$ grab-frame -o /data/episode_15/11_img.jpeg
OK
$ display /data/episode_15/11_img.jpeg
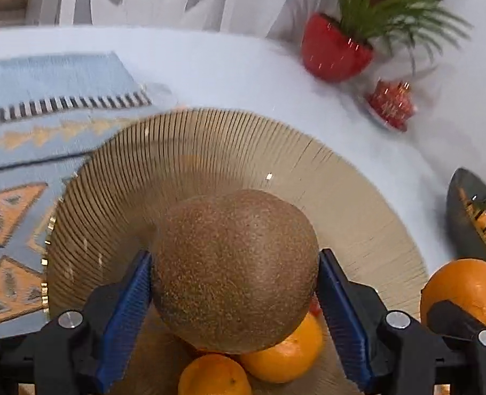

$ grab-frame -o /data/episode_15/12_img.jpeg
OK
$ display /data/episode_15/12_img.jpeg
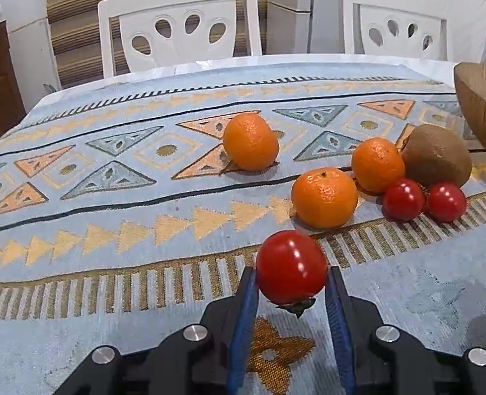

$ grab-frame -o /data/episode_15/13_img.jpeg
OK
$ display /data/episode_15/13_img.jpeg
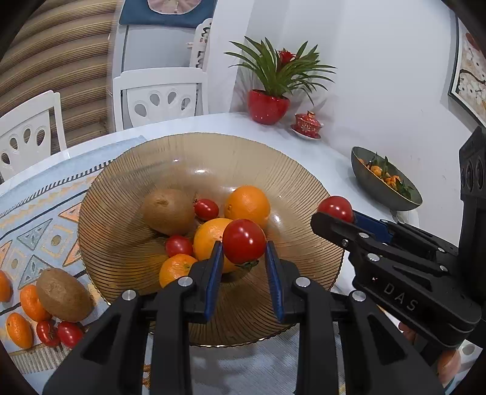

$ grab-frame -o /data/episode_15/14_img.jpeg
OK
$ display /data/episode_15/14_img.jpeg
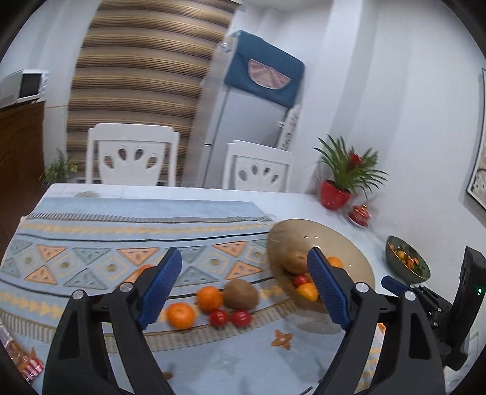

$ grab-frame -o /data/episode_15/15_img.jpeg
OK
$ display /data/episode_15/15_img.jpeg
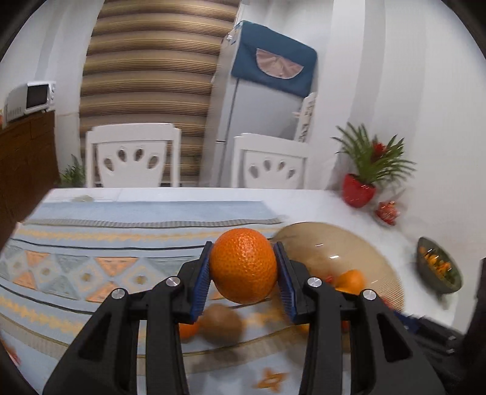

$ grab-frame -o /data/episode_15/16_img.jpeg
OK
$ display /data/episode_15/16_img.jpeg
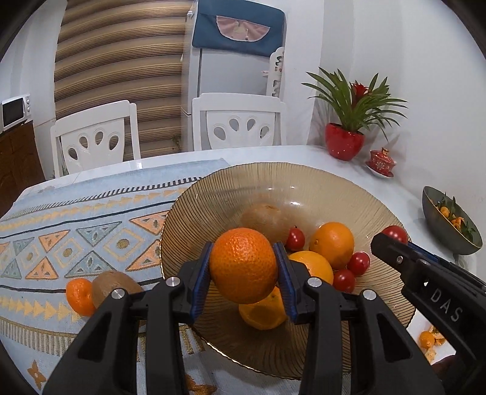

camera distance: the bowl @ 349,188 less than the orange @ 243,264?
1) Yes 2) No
2
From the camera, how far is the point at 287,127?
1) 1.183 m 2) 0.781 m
2
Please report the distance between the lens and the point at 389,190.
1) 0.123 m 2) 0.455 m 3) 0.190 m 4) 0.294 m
2
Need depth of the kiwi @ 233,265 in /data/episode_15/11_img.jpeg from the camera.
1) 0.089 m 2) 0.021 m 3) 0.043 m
1
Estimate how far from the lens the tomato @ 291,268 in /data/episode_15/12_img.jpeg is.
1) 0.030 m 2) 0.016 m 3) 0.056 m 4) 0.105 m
4
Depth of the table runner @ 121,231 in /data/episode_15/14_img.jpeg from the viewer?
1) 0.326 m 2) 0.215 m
1
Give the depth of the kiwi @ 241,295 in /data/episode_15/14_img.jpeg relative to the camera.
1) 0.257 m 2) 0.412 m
1
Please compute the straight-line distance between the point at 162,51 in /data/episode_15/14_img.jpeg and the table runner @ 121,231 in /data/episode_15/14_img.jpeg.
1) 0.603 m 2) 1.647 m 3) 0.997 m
2
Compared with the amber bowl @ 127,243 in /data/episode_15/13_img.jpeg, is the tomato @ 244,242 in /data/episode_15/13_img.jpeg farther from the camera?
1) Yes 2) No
2
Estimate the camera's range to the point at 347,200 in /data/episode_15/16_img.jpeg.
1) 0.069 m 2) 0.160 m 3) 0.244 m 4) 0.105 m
3
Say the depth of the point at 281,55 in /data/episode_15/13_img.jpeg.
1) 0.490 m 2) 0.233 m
1
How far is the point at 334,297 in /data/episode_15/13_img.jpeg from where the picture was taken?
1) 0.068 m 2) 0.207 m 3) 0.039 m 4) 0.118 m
1
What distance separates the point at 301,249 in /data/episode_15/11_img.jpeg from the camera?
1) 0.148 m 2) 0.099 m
2
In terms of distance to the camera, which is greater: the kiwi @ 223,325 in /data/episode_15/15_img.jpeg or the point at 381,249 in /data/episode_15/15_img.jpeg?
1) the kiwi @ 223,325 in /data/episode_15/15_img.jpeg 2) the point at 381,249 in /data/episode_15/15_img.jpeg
2
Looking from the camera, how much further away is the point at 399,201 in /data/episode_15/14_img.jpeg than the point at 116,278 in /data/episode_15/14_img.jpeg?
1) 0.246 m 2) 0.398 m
2
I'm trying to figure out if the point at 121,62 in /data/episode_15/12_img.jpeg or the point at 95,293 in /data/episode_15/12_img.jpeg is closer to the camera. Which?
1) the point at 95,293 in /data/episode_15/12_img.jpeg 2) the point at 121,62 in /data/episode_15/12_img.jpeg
1
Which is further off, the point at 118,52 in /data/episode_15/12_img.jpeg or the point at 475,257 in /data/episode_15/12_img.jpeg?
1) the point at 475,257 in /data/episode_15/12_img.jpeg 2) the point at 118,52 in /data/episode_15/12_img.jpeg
2
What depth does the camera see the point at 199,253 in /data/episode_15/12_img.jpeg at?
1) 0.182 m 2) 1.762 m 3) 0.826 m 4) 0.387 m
1
